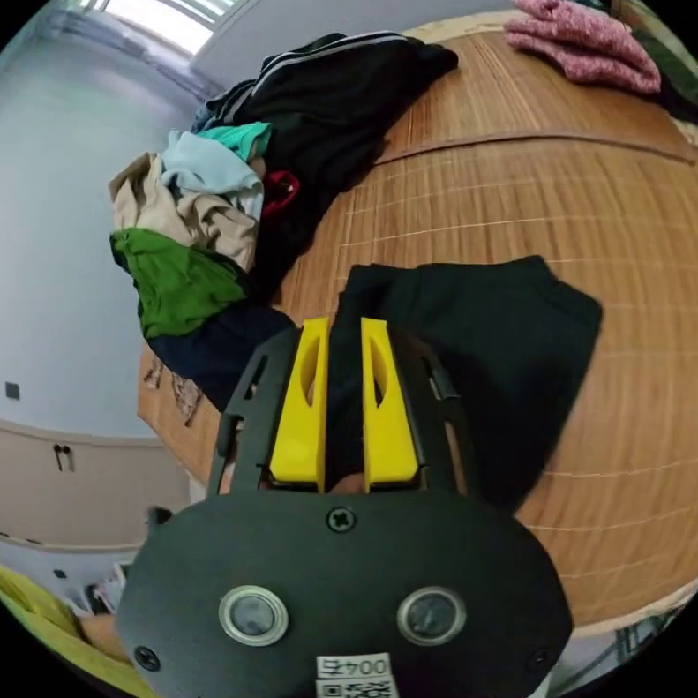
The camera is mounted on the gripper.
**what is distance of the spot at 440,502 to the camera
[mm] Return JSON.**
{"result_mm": 49}

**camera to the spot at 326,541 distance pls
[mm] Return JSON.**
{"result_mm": 43}

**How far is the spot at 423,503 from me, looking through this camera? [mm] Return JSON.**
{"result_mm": 49}

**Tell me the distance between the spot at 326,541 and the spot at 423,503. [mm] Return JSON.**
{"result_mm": 23}

